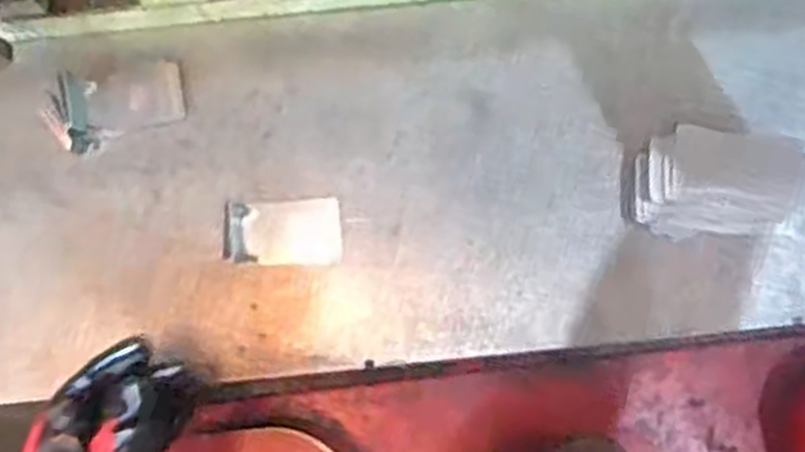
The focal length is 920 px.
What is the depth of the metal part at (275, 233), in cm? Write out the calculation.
Edge pixels: (223, 233), (342, 233)
Real size ≈ 7.0 cm
Size in the image = 342 - 223 = 119 px
Depth = focal length · real size / size in the image = 920 · 7.0 / 119 = 54.1 cm
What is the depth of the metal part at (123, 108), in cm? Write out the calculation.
Edge pixels: (41, 116), (186, 94)
Real size ≈ 8.8 cm
Size in the image = √((186 - 41)² + (116 - 94)²) = 147 px
Depth = focal length · real size / size in the image = 920 · 8.8 / 147 = 55.1 cm
